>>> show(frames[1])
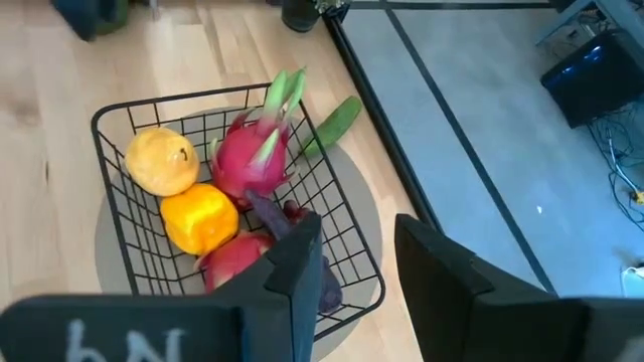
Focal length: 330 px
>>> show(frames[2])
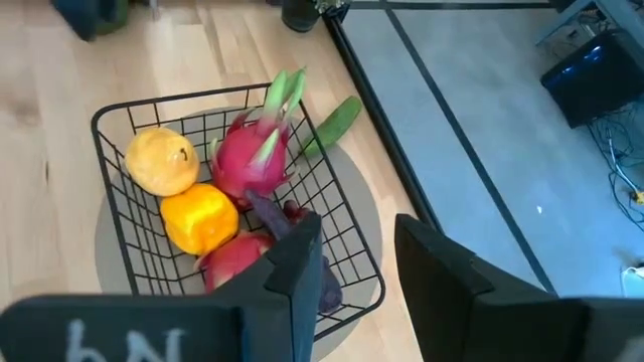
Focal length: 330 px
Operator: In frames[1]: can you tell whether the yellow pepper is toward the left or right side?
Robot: left
